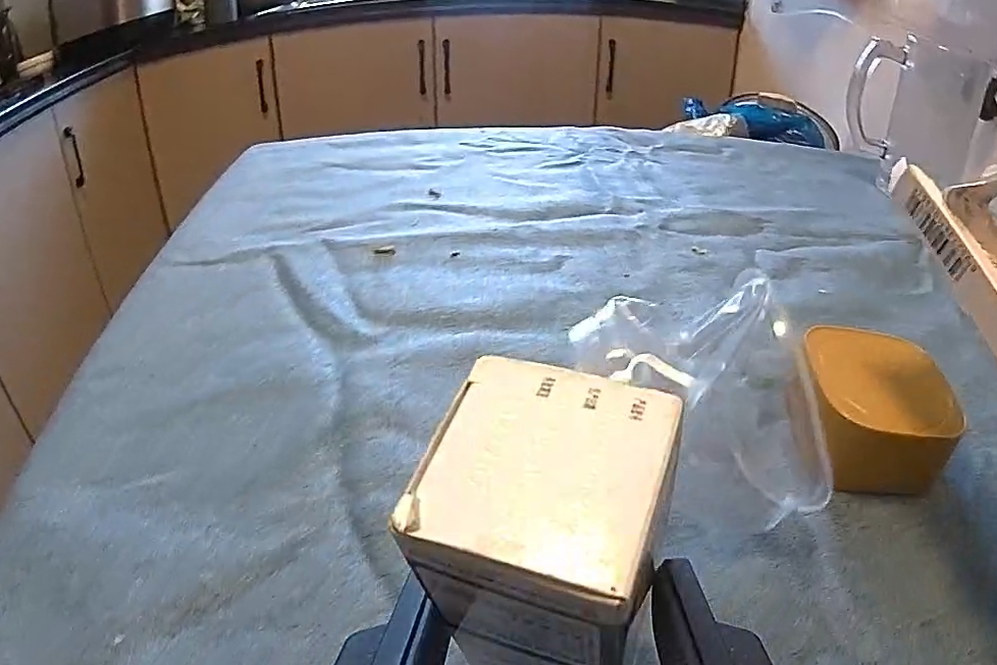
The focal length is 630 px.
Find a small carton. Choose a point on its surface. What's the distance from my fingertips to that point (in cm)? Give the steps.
Where the fingertips would meet: pixel (551, 577), depth ~ 13.1 cm
Small carton: pixel (526, 519), depth ~ 8.1 cm
Ahead = object depth - fingertip depth = 8.1 - 13.1 = -5.0 cm
Right of the fingertips ~ -0.3 cm
Down from the fingertips ~ -2.1 cm
Total distance = sqrt(ahead**2 + right**2 + down**2) = sqrt((-5.0)**2 + (-0.3)**2 + (-2.1)**2) = 5.4 cm
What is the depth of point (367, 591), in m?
0.166
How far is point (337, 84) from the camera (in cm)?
119.2
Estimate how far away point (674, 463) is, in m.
0.094
